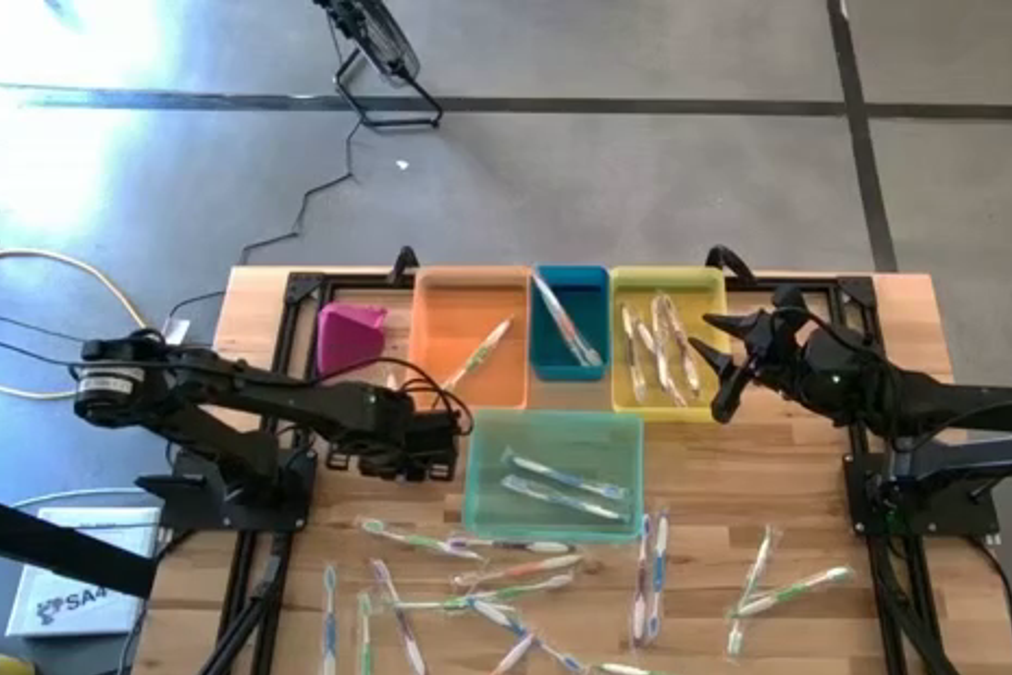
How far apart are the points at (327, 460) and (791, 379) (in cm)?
62.7
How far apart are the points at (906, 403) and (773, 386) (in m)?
0.15
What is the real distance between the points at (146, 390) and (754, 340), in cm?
65.0
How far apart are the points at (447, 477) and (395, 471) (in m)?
0.07
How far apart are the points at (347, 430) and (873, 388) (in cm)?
59.5
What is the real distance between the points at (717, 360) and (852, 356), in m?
0.17
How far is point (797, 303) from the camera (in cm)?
85.5
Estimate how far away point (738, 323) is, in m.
0.87
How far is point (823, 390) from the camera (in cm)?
77.3
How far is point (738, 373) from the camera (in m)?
0.84
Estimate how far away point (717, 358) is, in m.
0.86
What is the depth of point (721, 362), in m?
0.85
